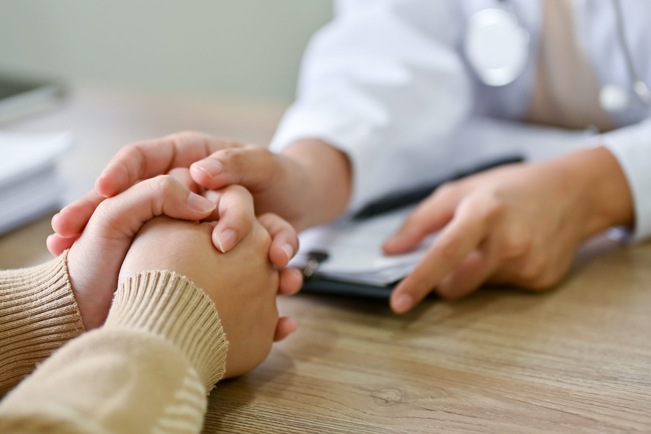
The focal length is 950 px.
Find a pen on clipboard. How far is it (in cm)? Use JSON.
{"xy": [426, 189], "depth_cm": 72.9}
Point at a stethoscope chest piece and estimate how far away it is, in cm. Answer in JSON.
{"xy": [496, 46], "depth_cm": 81.8}
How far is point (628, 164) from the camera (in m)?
0.683
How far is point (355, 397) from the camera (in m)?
0.521
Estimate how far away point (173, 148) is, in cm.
60.8
